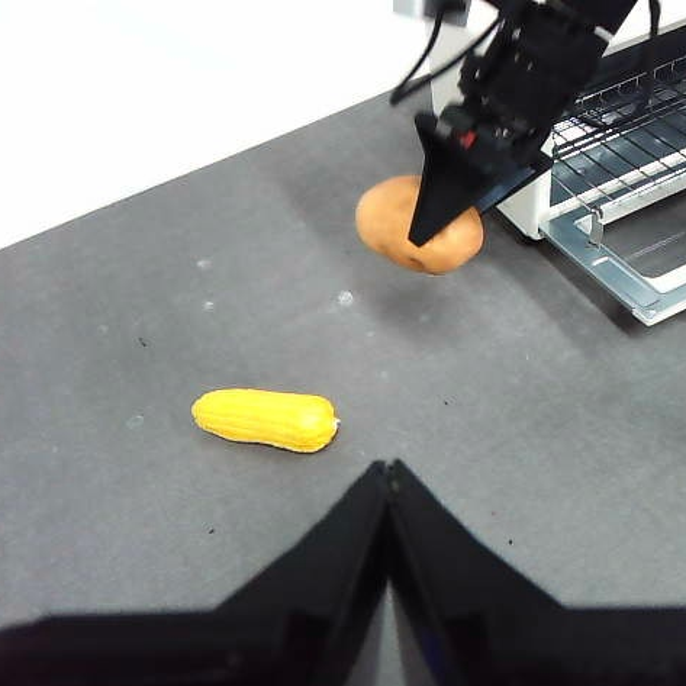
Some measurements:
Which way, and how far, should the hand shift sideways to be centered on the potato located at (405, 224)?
Right 1.3 cm
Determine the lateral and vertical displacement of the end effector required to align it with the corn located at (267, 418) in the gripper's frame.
Left 9.9 cm, then down 17.2 cm
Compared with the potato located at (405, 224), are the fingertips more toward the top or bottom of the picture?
Bottom
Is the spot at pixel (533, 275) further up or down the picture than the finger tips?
Up
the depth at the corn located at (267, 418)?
About 54.1 cm
